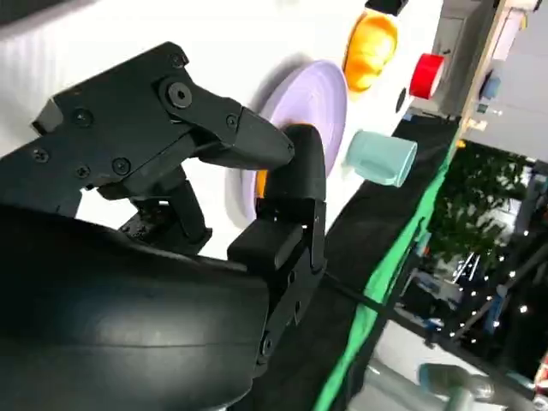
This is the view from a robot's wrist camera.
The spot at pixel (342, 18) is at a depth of 0.36 m.
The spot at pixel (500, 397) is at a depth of 1.35 m.
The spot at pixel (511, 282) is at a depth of 4.65 m.
